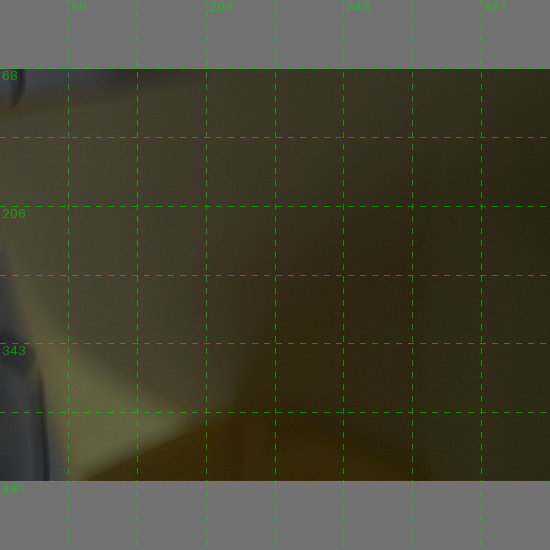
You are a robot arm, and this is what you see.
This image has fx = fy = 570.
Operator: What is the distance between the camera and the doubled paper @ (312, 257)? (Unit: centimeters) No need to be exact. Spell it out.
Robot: eight centimetres
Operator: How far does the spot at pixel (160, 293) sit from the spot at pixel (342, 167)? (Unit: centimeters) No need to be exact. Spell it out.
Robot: four centimetres
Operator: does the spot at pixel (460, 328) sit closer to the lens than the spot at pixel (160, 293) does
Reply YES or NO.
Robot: YES
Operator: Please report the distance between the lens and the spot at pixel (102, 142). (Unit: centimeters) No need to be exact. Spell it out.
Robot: nine centimetres
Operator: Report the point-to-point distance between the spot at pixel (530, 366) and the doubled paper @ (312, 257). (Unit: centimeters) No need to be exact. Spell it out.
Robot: three centimetres
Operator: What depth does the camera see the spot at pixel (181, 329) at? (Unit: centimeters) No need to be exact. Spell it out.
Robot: nine centimetres
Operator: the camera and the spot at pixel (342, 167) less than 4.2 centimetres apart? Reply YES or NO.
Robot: NO
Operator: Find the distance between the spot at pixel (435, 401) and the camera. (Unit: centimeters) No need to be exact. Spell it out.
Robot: seven centimetres
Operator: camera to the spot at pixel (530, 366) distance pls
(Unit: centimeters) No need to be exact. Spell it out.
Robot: six centimetres
